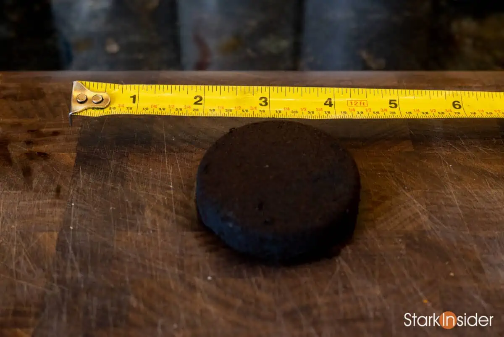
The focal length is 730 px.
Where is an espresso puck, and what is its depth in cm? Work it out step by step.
Location: (279, 191)
Edge pixels: (197, 180), (358, 200)
Size in the image = sqrt((358 - 197)**2 + (200 - 180)**2) = 162 px
Physical size ~ 5.8 cm
Depth = focal length * physical size / size in the image = 730 * 5.8 / 162 = 26.1 cm
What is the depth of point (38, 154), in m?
0.290
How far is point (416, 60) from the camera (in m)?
0.373
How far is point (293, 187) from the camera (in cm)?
26.0
